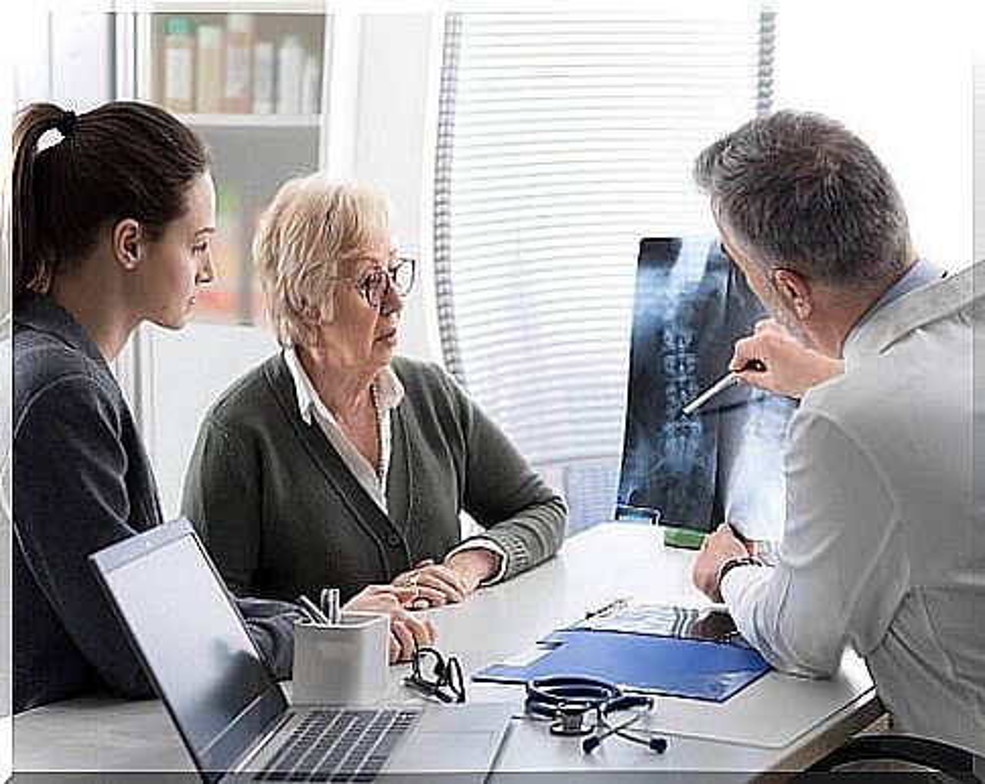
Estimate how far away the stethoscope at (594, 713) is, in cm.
224.8
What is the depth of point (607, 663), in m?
2.447
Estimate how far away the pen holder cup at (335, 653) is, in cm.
228.2
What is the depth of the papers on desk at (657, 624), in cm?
264.1
